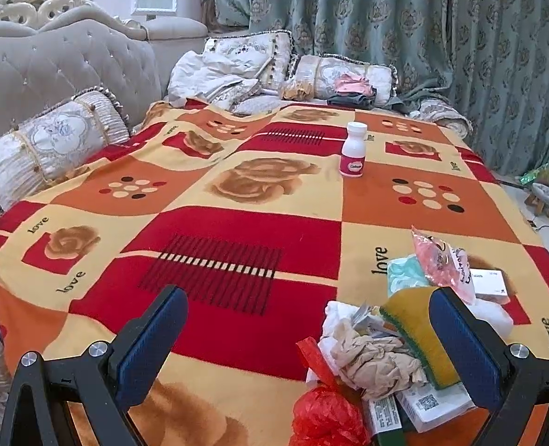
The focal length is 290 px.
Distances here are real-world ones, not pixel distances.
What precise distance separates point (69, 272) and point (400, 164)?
0.698m

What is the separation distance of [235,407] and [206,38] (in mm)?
2286

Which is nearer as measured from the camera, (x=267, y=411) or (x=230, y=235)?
(x=267, y=411)

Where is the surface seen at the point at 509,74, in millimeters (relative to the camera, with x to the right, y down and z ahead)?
(1698, -1096, 1381)

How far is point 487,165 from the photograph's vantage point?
180.4 centimetres

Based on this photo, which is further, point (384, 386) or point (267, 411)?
point (267, 411)

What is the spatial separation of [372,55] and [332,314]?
6.016ft

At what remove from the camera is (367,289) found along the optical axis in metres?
0.316

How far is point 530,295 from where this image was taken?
0.273m

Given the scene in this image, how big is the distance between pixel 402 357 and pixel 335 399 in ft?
0.188

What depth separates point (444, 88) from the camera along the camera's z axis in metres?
1.493

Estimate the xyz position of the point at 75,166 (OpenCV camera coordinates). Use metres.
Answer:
(-0.610, -0.160, 0.712)

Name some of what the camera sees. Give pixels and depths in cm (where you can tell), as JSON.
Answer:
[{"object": "white pill bottle", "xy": [353, 149], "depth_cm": 52.6}, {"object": "pink snack wrapper", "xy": [446, 264], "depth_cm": 26.3}, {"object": "tufted headboard", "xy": [33, 70]}, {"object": "yellow sponge", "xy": [416, 331], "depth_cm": 18.9}, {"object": "red plastic bag", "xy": [327, 434], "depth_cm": 15.5}]

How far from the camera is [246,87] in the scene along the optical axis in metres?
1.550

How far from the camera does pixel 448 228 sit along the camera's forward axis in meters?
0.407

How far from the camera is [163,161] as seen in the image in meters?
0.713

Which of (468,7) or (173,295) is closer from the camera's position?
(173,295)

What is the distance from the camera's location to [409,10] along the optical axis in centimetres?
135.1
